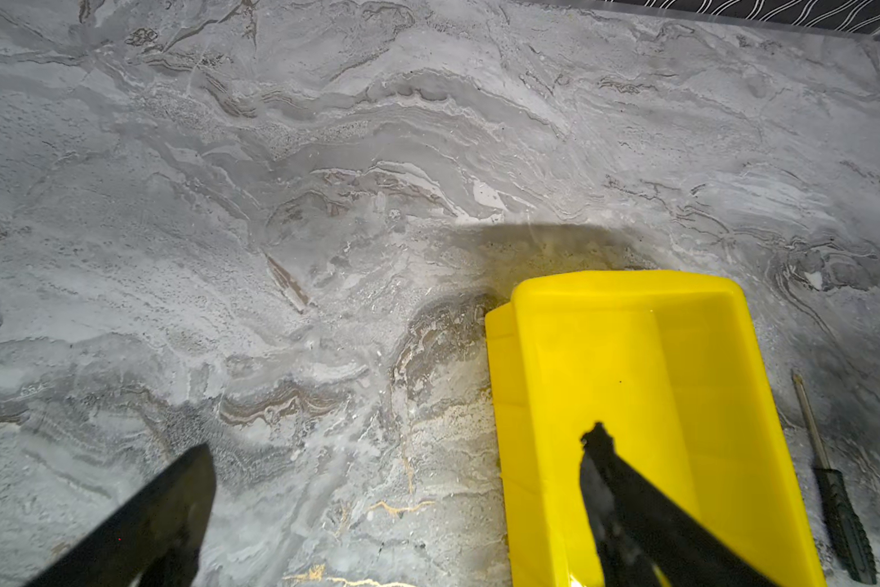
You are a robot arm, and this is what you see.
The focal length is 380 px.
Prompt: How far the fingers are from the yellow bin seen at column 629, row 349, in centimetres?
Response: approx 30.0 cm

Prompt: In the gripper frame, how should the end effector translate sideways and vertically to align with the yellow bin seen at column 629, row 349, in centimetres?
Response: Go 19.3 cm right and 12.2 cm down.

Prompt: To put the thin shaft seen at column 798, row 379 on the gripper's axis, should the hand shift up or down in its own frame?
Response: Move the gripper down.

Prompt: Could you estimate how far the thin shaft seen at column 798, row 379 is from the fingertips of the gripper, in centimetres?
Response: Close to 43.1 cm.

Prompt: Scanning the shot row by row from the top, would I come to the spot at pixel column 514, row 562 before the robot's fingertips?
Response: No.

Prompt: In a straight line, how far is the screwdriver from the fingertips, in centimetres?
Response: 43.7 cm away.

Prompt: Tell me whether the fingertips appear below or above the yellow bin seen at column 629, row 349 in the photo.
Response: The fingertips appear below the yellow bin seen at column 629, row 349 in the photo.

